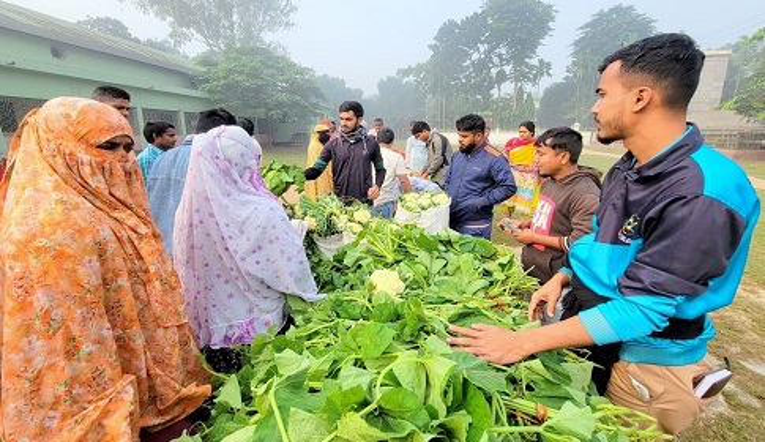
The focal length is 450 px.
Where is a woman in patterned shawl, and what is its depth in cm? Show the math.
Location: (234, 243)
Edge pixels: (218, 127), (250, 341)
Apparent span = sqrt((250 - 218)^2 + (341 - 127)^2) = 216 px
Real span ≈ 83.0 cm
Distance from the camera = focal length * real span / apparent span = 450 * 83.0 / 216 = 172.9 cm
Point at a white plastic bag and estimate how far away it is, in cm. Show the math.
Location: (426, 218)
Edge pixels: (393, 217), (448, 218)
Apparent span = sqrt((448 - 393)^2 + (218 - 217)^2) = 55 px
Real span ≈ 38.2 cm
Distance from the camera = focal length * real span / apparent span = 450 * 38.2 / 55 = 312.5 cm
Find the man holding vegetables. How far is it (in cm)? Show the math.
Location: (645, 242)
Edge pixels: (617, 403), (683, 37)
Apparent span = sqrt((683 - 617)^2 + (403 - 37)^2) = 372 px
Real span ≈ 102.8 cm
Distance from the camera = focal length * real span / apparent span = 450 * 102.8 / 372 = 124.4 cm
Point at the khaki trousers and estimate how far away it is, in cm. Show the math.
Location: (660, 392)
Edge pixels: (609, 381), (710, 401)
Apparent span = sqrt((710 - 609)^2 + (401 - 381)^2) = 103 px
Real span ≈ 31.6 cm
Distance from the camera = focal length * real span / apparent span = 450 * 31.6 / 103 = 138.1 cm
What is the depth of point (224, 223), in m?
1.655
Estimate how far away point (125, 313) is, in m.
1.285
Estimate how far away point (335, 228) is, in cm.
239.0
